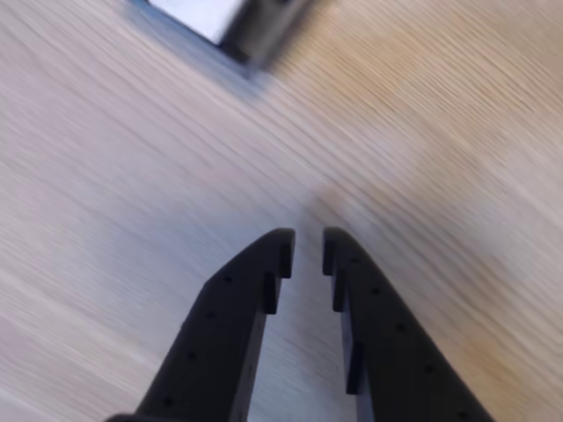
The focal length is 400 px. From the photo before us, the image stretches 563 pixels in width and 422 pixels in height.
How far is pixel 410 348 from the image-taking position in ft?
0.251

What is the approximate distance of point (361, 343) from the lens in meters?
0.080

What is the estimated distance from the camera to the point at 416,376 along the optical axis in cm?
6.9

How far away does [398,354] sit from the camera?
7.5cm

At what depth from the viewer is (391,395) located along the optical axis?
0.216 ft

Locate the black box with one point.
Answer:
(263, 36)

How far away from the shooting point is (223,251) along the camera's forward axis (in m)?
0.171
